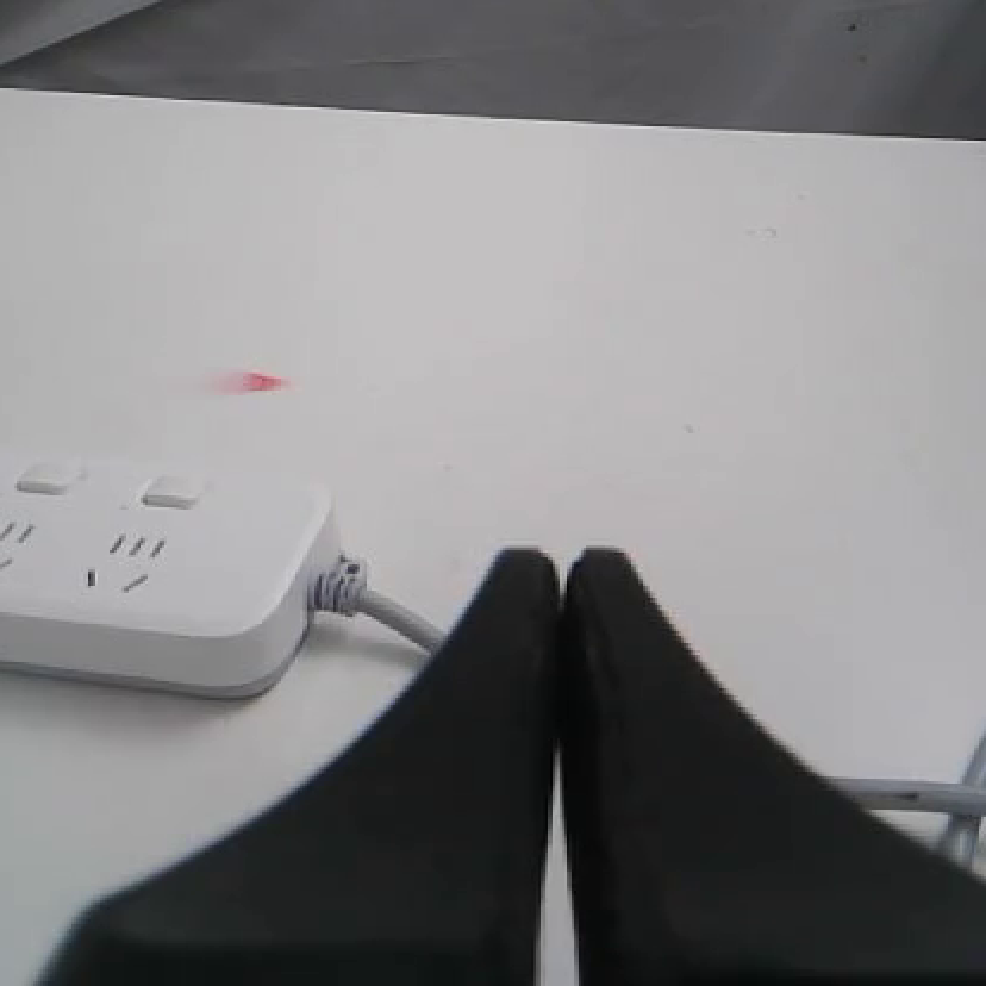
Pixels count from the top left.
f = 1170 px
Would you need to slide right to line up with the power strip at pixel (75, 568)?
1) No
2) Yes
1
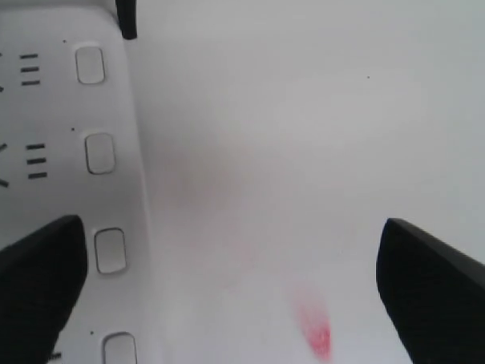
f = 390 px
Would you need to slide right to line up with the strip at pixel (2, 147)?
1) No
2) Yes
1
